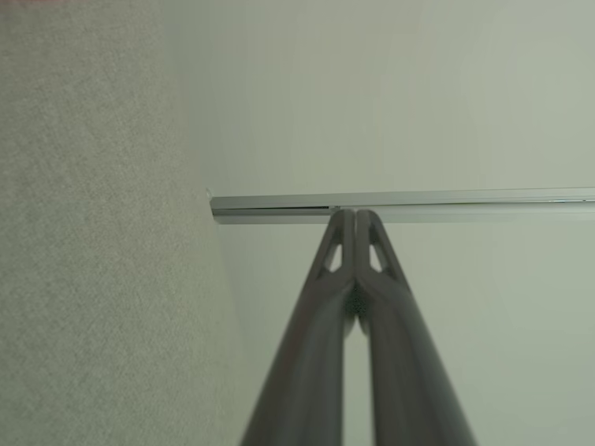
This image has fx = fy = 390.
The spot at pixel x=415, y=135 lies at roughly 65 cm from the camera.
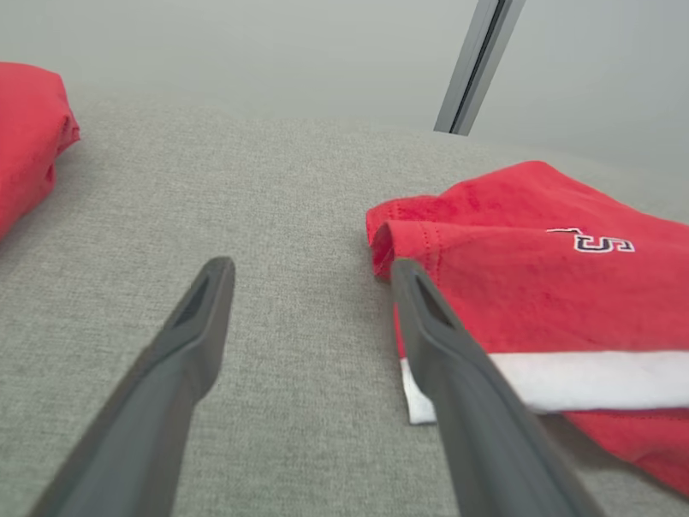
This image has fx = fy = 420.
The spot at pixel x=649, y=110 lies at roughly 70 cm from the camera.
